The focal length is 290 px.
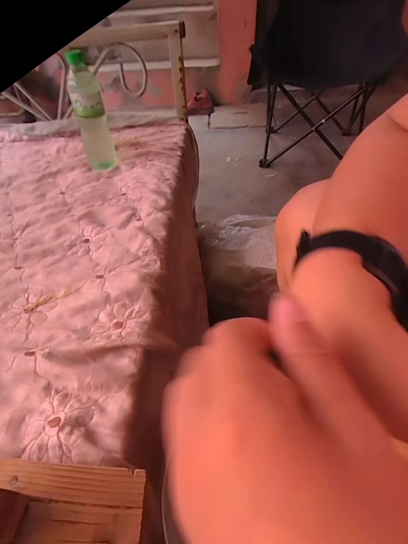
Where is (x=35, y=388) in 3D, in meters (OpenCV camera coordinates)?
(-0.182, 0.126, 0.313)

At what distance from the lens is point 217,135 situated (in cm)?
145.1

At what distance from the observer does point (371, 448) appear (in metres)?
0.09

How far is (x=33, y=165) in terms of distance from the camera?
686mm

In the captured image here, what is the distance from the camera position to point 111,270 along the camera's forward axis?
0.42 m

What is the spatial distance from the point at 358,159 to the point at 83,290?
1.177 feet

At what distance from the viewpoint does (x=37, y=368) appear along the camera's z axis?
313mm

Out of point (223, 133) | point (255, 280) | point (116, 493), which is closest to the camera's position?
point (116, 493)

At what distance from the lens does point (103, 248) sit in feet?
1.52

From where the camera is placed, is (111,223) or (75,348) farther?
(111,223)

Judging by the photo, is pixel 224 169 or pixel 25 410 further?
pixel 224 169

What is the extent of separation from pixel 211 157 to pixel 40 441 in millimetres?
1278

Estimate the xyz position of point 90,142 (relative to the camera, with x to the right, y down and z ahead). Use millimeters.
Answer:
(-255, -292, 653)

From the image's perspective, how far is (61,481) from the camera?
227 millimetres

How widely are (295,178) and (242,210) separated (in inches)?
12.93

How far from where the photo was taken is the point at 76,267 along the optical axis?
43.3 cm

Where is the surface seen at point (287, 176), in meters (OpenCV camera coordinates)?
(0.358, -0.408, 1.247)

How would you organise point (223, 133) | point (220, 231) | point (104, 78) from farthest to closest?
point (104, 78)
point (223, 133)
point (220, 231)

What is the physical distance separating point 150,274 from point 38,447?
22.8cm

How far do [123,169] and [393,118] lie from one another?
52.8 centimetres

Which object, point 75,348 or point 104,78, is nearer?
point 75,348

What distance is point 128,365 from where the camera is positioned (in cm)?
32.5

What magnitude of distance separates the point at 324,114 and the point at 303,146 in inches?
9.09
